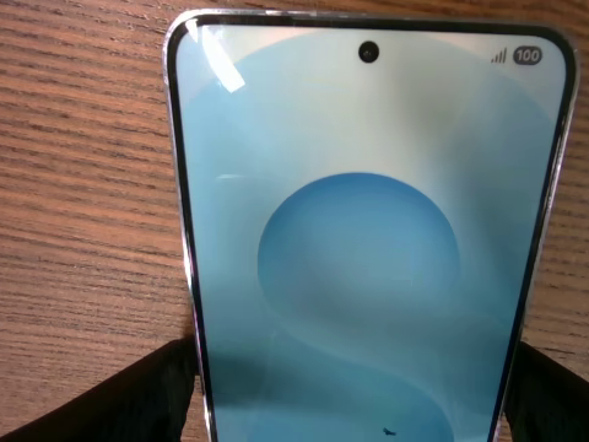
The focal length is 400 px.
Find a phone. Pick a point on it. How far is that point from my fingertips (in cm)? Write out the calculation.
Where the fingertips would meet: at (349, 362), depth ≈ 9.5 cm
Phone: at (369, 129), depth ≈ 7.3 cm
Forward = object depth - fingertip depth = 7.3 - 9.5 = -2.2 cm
Right of the fingertips ≈ 0.4 cm
Down from the fingertips ≈ -5.1 cm
Distance = √(forward² + right² + down²) = √((-2.2)² + 0.4² + (-5.1)²) = 5.6 cm
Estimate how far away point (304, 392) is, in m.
0.094
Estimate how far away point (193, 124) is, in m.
0.074
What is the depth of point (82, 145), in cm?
8.0
